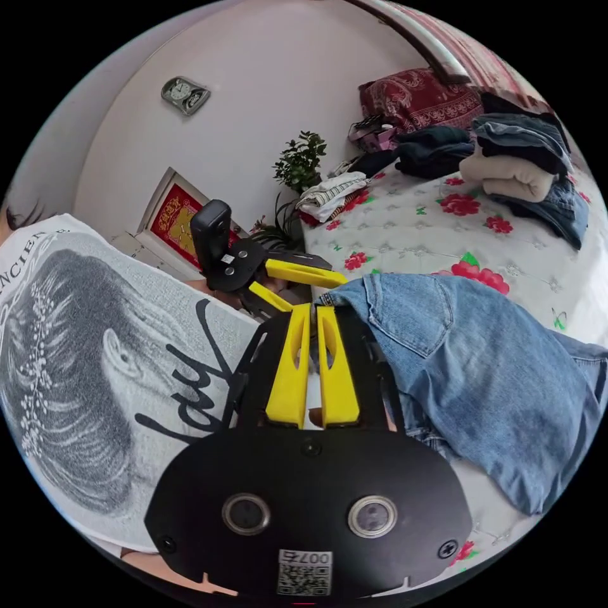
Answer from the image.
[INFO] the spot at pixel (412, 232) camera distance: 19.3 in
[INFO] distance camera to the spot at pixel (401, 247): 19.3 in
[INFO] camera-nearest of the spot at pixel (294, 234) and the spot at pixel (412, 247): the spot at pixel (412, 247)
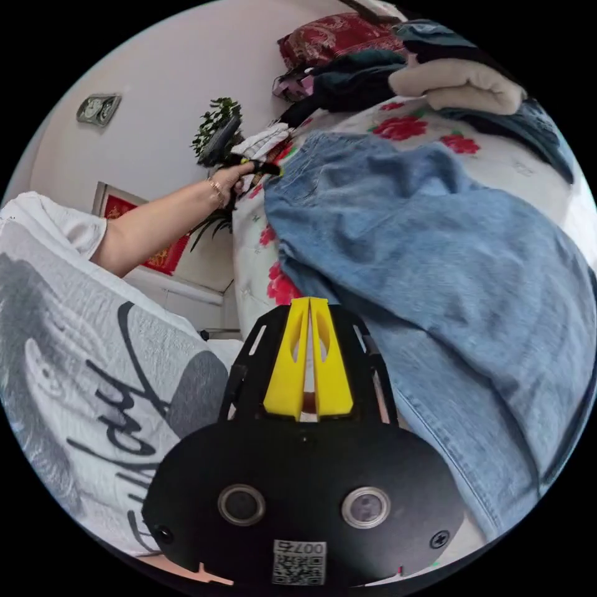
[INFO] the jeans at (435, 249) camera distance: 6.6 in
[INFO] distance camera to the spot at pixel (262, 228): 19.2 in
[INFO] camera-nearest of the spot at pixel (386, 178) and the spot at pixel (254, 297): the spot at pixel (386, 178)
